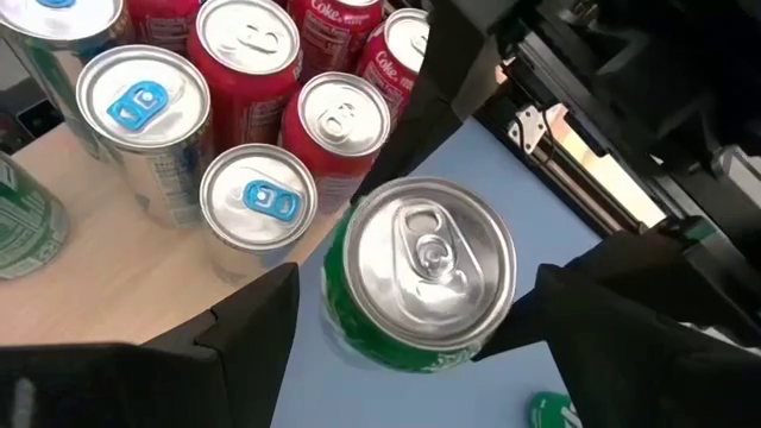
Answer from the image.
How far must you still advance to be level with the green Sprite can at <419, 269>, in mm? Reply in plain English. 7 mm along the approach axis.
